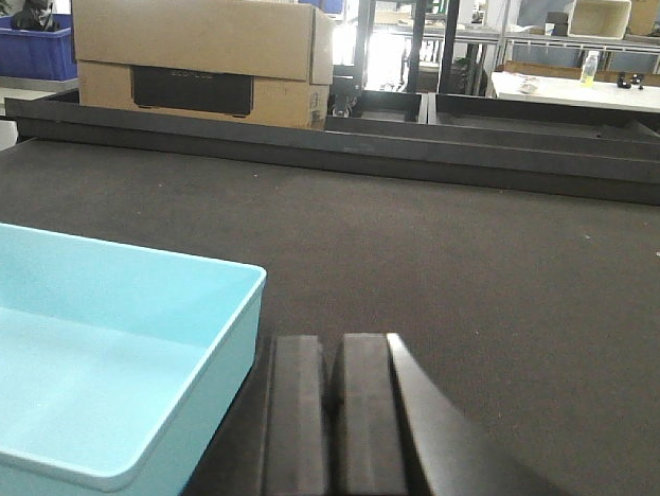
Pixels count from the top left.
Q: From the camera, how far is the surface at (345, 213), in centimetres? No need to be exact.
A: About 82 centimetres.
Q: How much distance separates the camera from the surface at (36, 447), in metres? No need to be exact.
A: About 0.39 metres.
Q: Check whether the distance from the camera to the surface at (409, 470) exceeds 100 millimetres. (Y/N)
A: N.
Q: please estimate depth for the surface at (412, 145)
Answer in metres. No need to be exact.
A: About 0.94 metres.
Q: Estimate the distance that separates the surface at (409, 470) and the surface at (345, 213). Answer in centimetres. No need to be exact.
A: About 75 centimetres.
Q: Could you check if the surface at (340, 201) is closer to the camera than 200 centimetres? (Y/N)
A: Y.
